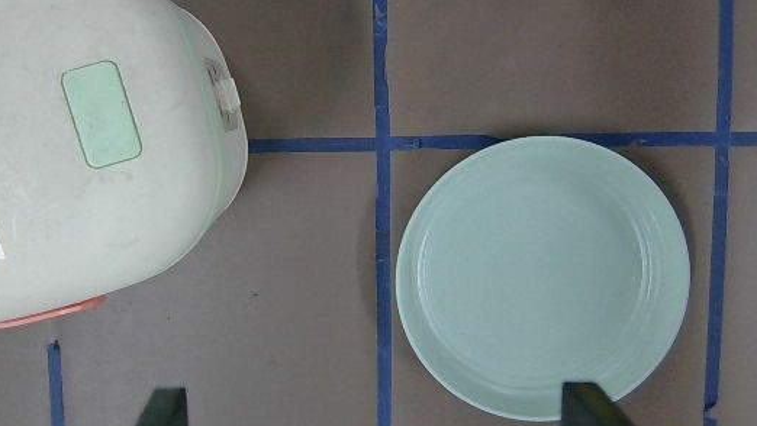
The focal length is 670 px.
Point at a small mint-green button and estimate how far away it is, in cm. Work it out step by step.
Pixel: (93, 87)
Edges: (86, 65), (117, 163)
Size in pixels = √((117 − 86)² + (163 − 65)²) = 103 px
True size ≈ 4.6 cm
Depth = focal length × true size ÷ size in pixels = 670 × 4.6 ÷ 103 = 29.9 cm
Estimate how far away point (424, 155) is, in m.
0.486
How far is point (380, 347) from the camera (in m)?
0.501
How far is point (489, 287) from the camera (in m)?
0.487
